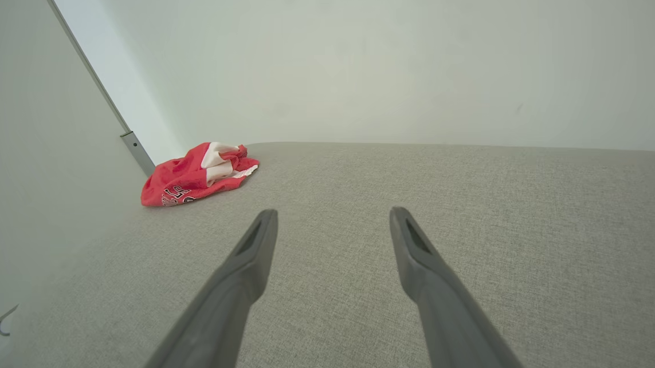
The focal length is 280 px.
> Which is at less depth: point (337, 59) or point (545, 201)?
Point (545, 201).
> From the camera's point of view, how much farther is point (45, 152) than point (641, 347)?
73.1 centimeters.
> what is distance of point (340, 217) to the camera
28.1 centimeters.
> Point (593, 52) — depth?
36.9 centimeters.
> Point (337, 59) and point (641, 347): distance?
59.9 centimeters.
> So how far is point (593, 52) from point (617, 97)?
7.4 centimeters.
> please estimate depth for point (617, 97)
37.3 centimeters.
